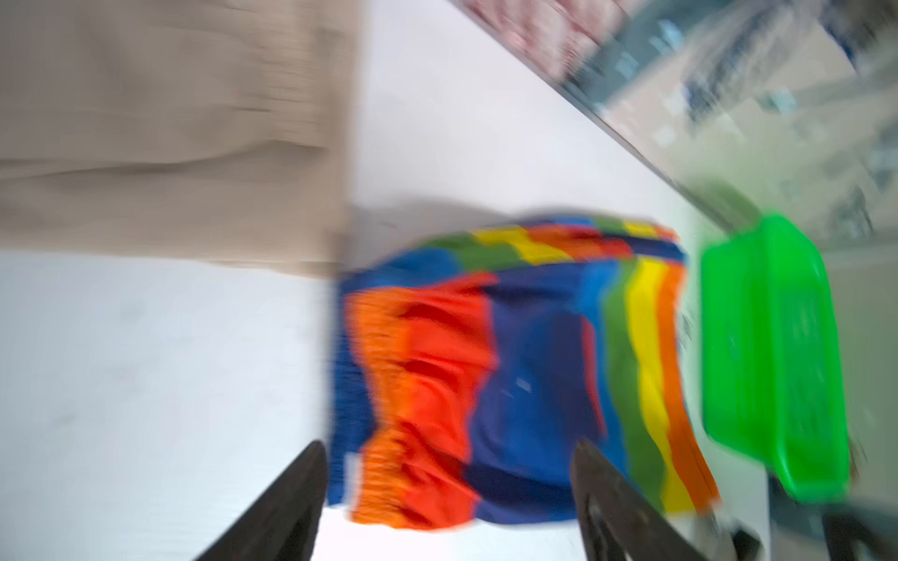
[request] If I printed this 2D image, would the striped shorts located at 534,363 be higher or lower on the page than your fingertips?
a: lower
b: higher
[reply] b
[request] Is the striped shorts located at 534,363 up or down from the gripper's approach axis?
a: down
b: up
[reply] a
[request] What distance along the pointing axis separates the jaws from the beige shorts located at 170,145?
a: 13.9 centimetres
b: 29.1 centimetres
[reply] a
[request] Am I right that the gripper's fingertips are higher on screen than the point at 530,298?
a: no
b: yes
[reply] a
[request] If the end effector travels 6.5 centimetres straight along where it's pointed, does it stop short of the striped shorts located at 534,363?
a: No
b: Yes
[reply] b
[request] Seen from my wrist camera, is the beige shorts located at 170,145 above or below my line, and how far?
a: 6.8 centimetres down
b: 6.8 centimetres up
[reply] b
